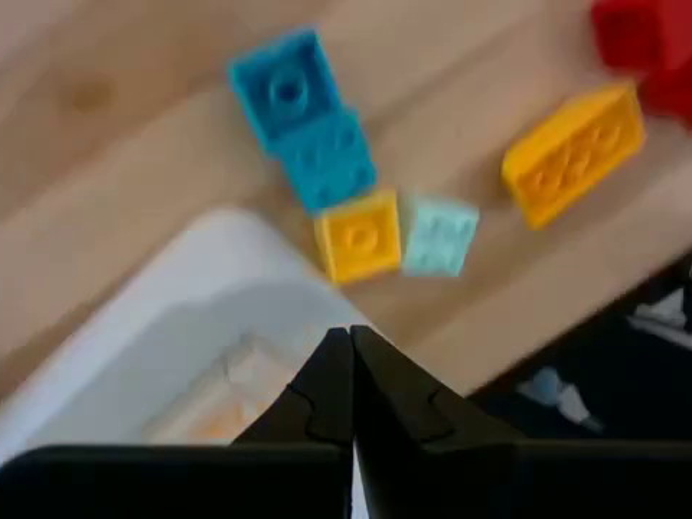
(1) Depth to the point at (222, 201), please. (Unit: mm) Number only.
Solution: 191
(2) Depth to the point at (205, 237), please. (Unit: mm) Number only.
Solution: 193
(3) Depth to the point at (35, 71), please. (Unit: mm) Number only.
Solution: 148
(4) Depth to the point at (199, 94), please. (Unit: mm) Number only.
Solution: 170
